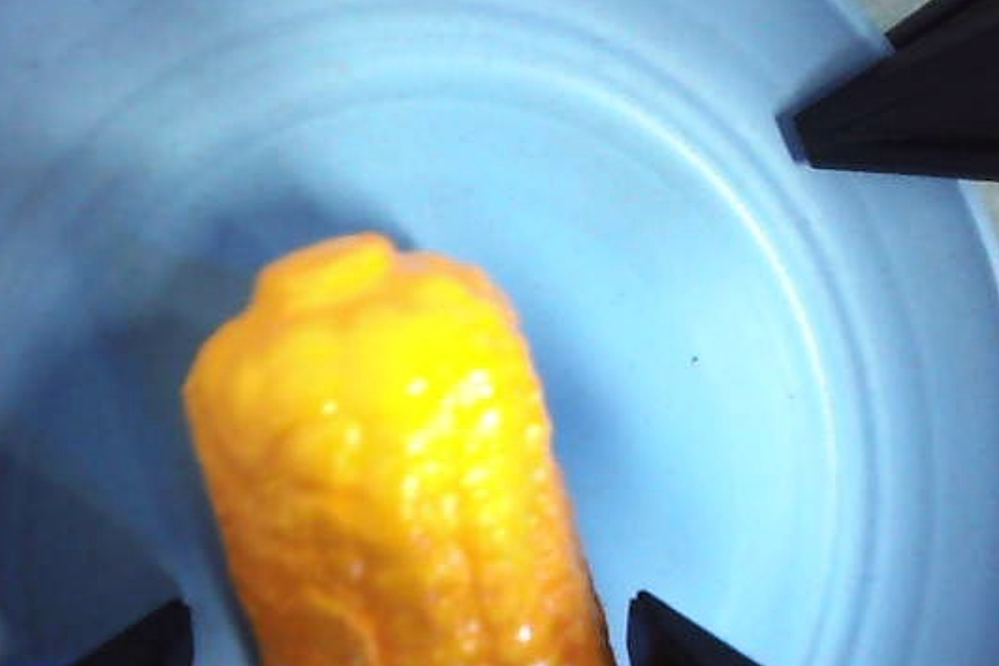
- I want to touch the corn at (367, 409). How should I move, in my own frame? In cm, please. A rough figure will do. Answer in a sentence.
- It's 1 centimeter to the left, 4 centimeters up and 2 centimeters back.
- I want to touch the blue dish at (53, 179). How should I move, in my own frame? In cm, please. A rough figure will do. Answer in a sentence.
- It's 5 centimeters to the left, 6 centimeters up and 1 centimeter forward.
